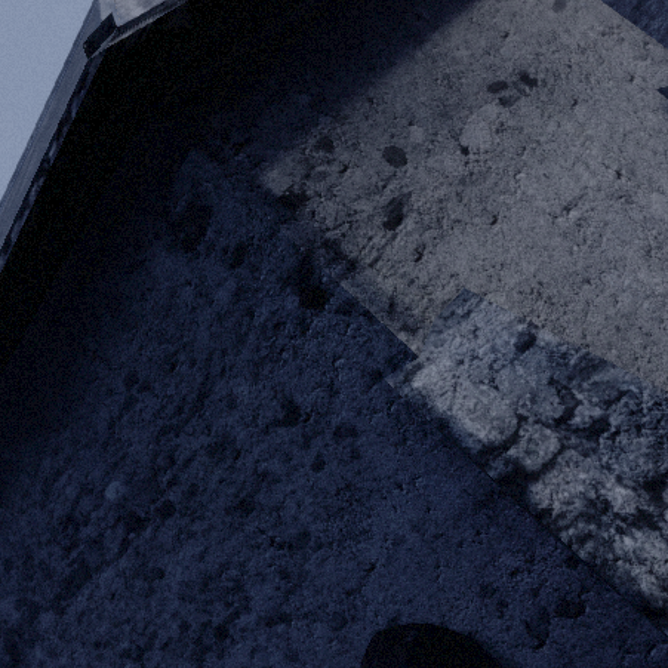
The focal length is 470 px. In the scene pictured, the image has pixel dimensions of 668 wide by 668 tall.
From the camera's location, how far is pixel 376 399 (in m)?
2.73

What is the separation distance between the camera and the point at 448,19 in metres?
3.52

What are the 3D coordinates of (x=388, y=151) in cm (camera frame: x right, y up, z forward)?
(34, 116, 304)

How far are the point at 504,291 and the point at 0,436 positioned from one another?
397cm

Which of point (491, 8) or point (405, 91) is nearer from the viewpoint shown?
point (405, 91)

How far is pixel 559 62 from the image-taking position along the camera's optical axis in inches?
140

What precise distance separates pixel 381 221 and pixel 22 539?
3900mm

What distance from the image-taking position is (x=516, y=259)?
2939mm

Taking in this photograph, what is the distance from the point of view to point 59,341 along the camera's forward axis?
3.36m

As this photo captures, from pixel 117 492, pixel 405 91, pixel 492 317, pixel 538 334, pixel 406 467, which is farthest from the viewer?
pixel 117 492

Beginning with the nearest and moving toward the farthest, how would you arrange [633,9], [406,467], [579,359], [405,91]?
1. [579,359]
2. [406,467]
3. [405,91]
4. [633,9]

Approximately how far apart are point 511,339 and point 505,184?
127cm

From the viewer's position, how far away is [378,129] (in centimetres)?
308

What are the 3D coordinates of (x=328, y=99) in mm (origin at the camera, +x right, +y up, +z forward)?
(-46, 1523, 3094)

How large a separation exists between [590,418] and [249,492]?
207 cm

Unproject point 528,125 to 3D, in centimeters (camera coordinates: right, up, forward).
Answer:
(131, 142, 331)

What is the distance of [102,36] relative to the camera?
2.12 m

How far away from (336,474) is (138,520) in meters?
1.64

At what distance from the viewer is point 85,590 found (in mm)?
3716

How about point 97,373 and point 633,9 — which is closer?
point 97,373

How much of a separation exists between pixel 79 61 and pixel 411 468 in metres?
6.14

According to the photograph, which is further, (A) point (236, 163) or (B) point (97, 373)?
(B) point (97, 373)

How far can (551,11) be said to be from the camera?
3736 millimetres
